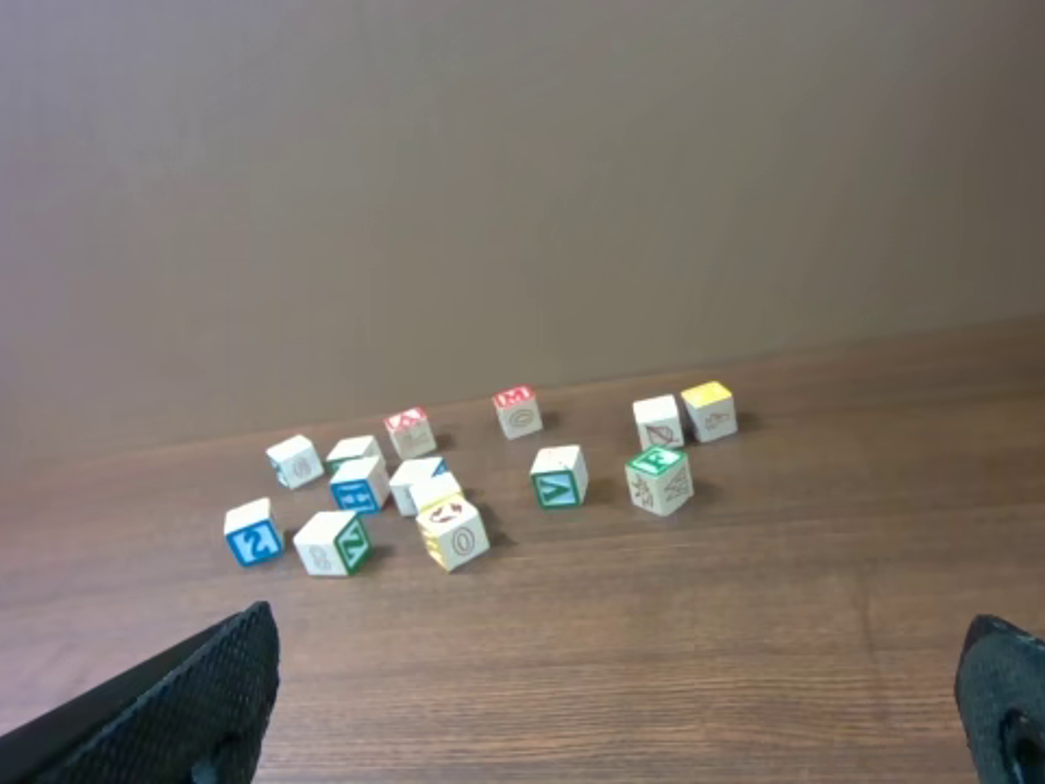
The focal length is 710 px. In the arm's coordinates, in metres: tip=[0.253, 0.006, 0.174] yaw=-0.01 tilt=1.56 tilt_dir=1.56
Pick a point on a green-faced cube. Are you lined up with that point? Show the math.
Green-faced cube: pixel (656, 471)
Spot straight below the gripper: below the image
Error right in the image ≈ -0.008 m
Error up in the image ≈ 0.300 m
Image right, in the arm's axes = (cos(yaw), sin(yaw)) = (cos(-0.01), sin(-0.01)) = (1.000, -0.010)
Image up, in the arm's axes = (-sin(yaw), cos(yaw)) = (0.010, 1.000)
Move = error right × image right + error up × image up = -0.008 × (1.000, -0.010) + 0.300 × (0.010, 1.000) = (-0.005, 0.300) m
Goal = tip + move = (0.253, 0.006) + (-0.005, 0.300) = (0.248, 0.306) m
Distance to move = √((-0.005)² + 0.300²) = 0.300 m
Lined up (within 0.02 m)? 0.300 ≥ 0.02, so no
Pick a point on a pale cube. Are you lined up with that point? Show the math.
Pale cube: pixel (332, 541)
Spot straight below the gripper: below the image
Error right in the image ≈ -0.212 m
Error up in the image ≈ 0.281 m
Image right, in the arm's axes = (cos(yaw), sin(yaw)) = (cos(-0.01), sin(-0.01)) = (1.000, -0.010)
Image up, in the arm's axes = (-sin(yaw), cos(yaw)) = (0.010, 1.000)
Move = error right × image right + error up × image up = -0.212 × (1.000, -0.010) + 0.281 × (0.010, 1.000) = (-0.209, 0.283) m
Goal = tip + move = (0.253, 0.006) + (-0.209, 0.283) = (0.044, 0.289) m
Distance to move = √((-0.209)² + 0.283²) = 0.352 m
Lined up (within 0.02 m)? 0.352 ≥ 0.02, so no
